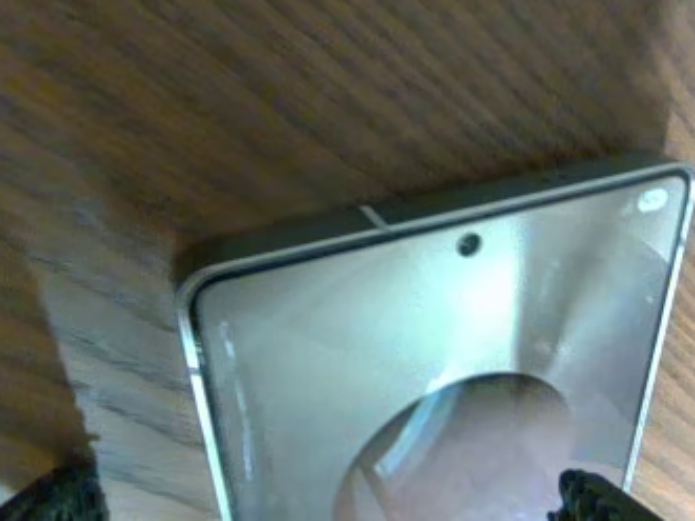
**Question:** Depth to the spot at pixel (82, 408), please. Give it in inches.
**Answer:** 4 in

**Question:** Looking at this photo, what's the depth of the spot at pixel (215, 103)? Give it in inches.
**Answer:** 3 in

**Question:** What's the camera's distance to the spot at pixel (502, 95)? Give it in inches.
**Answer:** 4 in

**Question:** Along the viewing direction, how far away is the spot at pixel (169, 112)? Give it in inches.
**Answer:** 3 in

